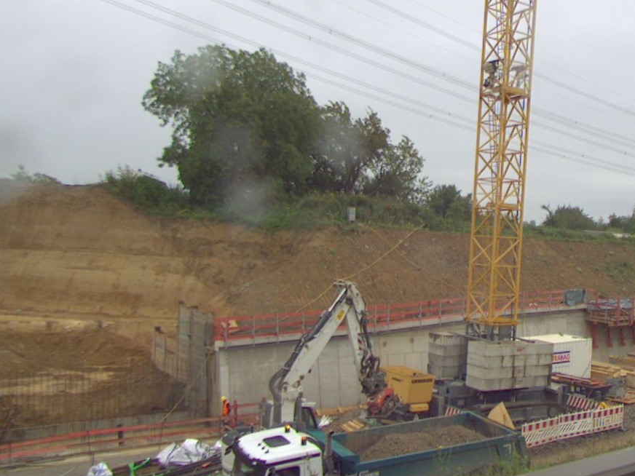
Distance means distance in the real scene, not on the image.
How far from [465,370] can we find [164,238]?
3177cm

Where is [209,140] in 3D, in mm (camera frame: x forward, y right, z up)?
(59716, -8423, 7463)

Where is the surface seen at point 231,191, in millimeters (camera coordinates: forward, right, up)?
(63885, -7239, 3864)

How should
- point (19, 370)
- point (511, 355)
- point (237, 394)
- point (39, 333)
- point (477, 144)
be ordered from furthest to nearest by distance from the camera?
point (39, 333) → point (19, 370) → point (237, 394) → point (477, 144) → point (511, 355)

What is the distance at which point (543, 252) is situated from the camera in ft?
206

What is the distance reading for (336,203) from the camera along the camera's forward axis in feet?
187

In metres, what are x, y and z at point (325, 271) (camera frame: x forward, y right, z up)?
(47.78, 0.59, -2.10)

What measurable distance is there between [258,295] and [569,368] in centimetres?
1845

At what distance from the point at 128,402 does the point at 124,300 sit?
13614 mm

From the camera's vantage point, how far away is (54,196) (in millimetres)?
60468

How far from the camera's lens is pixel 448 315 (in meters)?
44.2

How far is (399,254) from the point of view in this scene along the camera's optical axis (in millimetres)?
53456

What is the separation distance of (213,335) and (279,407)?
15.9m

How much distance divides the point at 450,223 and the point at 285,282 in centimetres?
2231

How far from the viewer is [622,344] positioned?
5452cm

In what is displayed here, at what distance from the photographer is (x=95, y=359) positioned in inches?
1835

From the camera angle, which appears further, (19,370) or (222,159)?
(222,159)

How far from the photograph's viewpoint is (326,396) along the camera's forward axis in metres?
39.3

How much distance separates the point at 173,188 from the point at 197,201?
2.28 metres

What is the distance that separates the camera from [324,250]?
50.1 meters

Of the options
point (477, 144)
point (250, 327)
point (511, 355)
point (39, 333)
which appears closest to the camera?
point (511, 355)

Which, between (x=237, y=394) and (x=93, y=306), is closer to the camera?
(x=237, y=394)
